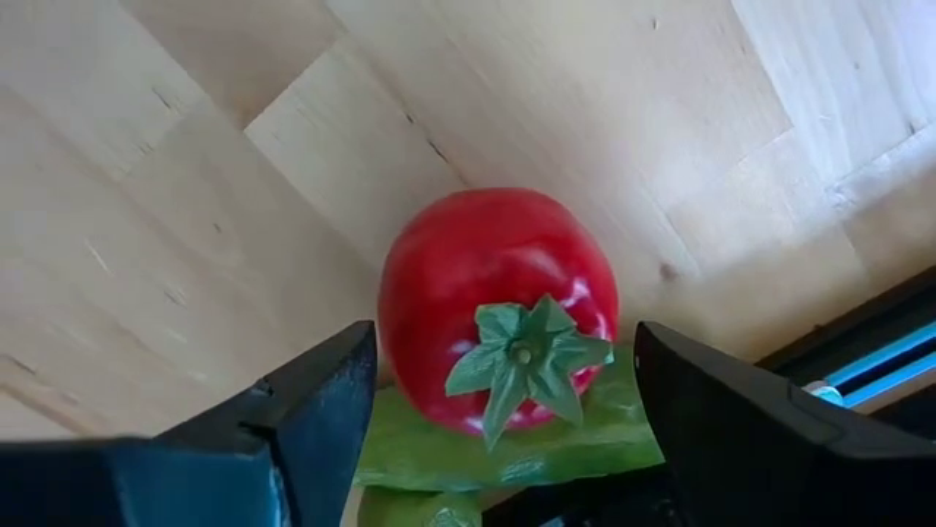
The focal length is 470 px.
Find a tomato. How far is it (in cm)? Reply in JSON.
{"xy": [497, 322], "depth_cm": 10.7}
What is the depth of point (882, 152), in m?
0.147
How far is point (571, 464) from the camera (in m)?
0.149
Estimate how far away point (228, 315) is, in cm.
17.9
